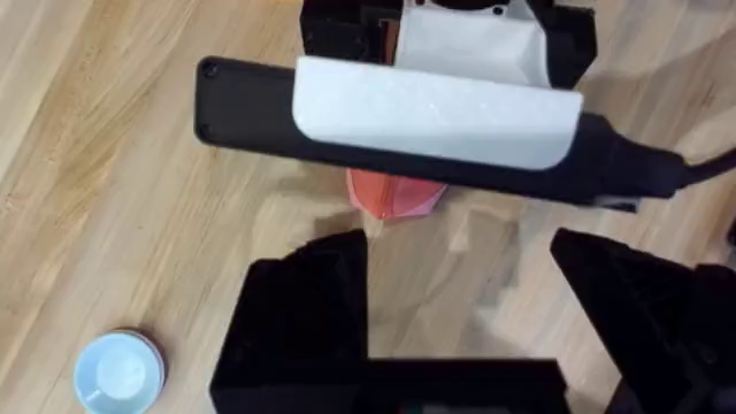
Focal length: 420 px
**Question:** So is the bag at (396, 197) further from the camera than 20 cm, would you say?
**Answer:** yes

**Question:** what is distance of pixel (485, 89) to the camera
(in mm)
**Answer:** 128

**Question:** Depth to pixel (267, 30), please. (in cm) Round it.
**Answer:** 40

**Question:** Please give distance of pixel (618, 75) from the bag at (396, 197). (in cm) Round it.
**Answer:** 25

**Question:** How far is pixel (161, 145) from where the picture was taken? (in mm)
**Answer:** 399

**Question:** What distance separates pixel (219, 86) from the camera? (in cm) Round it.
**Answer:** 14

